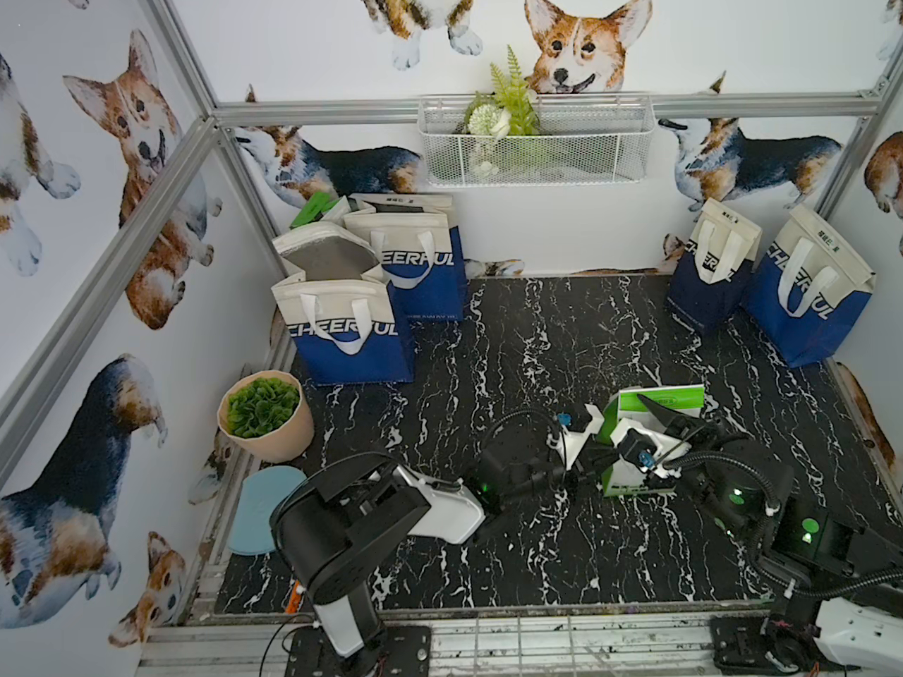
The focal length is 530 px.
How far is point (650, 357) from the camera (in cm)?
109.6
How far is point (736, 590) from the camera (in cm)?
81.0
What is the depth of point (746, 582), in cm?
81.6
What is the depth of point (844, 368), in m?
1.11
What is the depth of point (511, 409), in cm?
102.2
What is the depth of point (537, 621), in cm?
78.7
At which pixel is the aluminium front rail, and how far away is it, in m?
(646, 643), 0.768 m
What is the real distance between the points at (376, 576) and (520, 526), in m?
0.24
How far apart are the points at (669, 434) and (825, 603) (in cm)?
28.8
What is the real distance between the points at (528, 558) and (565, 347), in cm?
43.2
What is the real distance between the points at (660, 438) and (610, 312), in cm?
59.4
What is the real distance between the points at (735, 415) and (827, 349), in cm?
24.9
